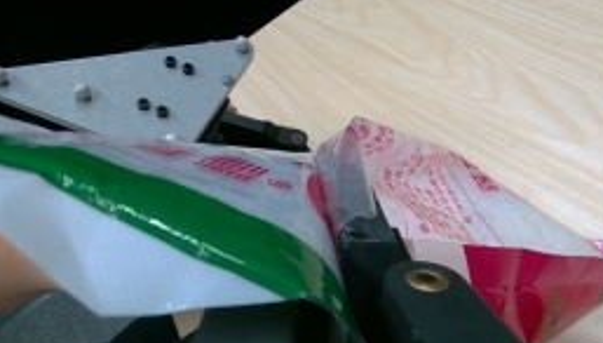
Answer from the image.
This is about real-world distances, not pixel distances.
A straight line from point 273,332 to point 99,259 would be 2.7 centimeters long.
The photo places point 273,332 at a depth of 6.2 centimeters.
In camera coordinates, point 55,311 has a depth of 130.9 centimeters.
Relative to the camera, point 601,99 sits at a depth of 28.4 centimeters.
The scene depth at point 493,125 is 30.1 centimeters.
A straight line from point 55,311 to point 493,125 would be 132.4 centimeters long.
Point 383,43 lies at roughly 39.2 centimeters from the camera.
